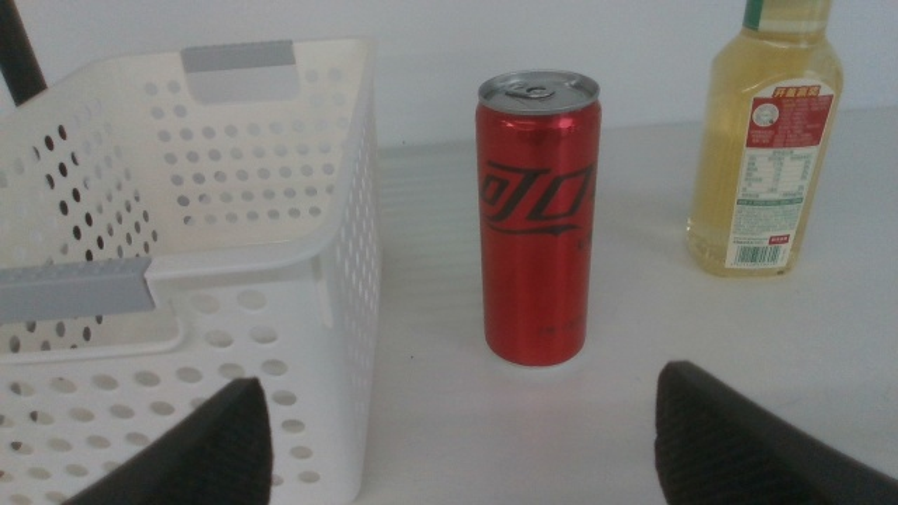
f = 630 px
Prompt: How far the fingers are from the can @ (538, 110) (millimeters)? Reply in plain English.
Response: 166 mm from the fingertips.

Prompt: how far is the bottle @ (775, 91) off the gripper centerline, left or right (millimeters)? Reply in plain English.
Response: Probably 165 mm to the right.

Prompt: Approach-axis distance from fingertips to the bottle @ (775, 91), please. I need it in millimeters. Reply in plain English.
Response: Looks like 235 mm.

